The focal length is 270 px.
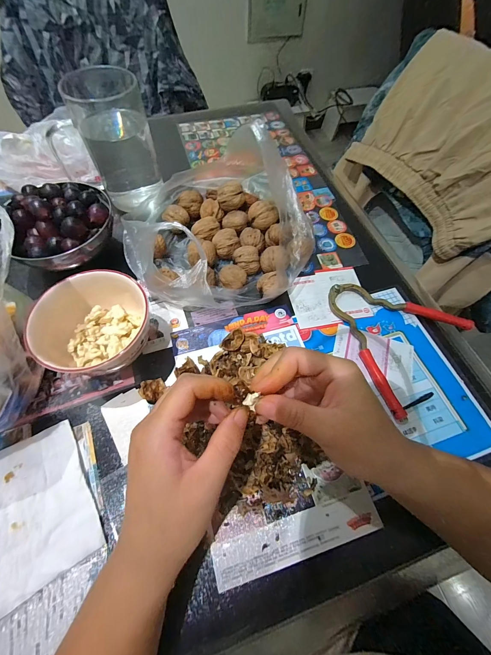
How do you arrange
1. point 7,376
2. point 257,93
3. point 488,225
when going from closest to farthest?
point 7,376 < point 488,225 < point 257,93

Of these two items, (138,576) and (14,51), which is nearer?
(138,576)

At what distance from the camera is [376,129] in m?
0.60

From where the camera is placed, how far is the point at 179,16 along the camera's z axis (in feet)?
4.43

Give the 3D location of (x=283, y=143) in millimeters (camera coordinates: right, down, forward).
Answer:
(76, -365, 532)

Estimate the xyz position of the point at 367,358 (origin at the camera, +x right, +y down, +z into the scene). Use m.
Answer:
(0.142, 0.037, 0.312)

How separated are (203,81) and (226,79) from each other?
13.6 cm

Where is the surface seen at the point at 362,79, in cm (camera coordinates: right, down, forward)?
(75.1, -159.4, 172.7)

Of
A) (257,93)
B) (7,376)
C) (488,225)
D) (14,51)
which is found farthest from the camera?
(257,93)

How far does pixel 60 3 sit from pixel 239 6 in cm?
115.2

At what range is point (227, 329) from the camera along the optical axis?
0.34 metres

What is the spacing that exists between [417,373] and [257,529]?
242 mm

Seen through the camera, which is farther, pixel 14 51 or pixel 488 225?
pixel 14 51

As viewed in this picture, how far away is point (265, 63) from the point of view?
159.3cm

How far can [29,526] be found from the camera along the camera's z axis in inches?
9.19

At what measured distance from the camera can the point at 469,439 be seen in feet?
0.93

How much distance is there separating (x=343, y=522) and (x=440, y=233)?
553 millimetres

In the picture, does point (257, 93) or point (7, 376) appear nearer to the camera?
point (7, 376)

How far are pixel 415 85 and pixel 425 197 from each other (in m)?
0.22

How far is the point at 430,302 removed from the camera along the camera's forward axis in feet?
1.29

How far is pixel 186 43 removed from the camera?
1.44m

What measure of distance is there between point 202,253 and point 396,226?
567 millimetres

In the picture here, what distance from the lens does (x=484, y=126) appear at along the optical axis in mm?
446
